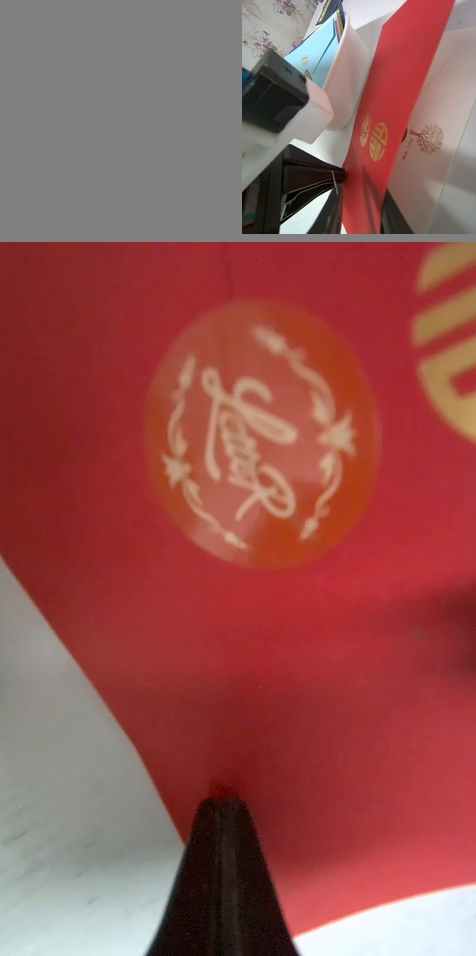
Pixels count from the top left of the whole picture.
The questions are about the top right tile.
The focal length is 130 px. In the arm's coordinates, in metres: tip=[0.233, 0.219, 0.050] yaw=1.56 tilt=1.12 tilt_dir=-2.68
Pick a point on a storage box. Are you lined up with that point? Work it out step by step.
Storage box: at (348, 85)
Spot straight below the gripper: (370, 190)
Gap right in the image: about -0.029 m
Gap up in the image: about 0.114 m
Image right, in the arm's axes = (cos(yaw), sin(yaw)) = (cos(1.56), sin(1.56)) = (0.011, 1.000)
Image up, in the arm's axes = (-sin(yaw), cos(yaw)) = (-1.000, 0.011)
Move = gap right * image right + gap up * image up = -0.029 * (0.011, 1.000) + 0.114 * (-1.000, 0.011) = (-0.114, -0.028) m
Target = tip + move = (0.233, 0.219) + (-0.114, -0.028) = (0.119, 0.191) m
Distance to move = sqrt((-0.114)^2 + (-0.028)^2) = 0.117 m
Lined up (within 0.02 m)? 0.117 >= 0.02, so no
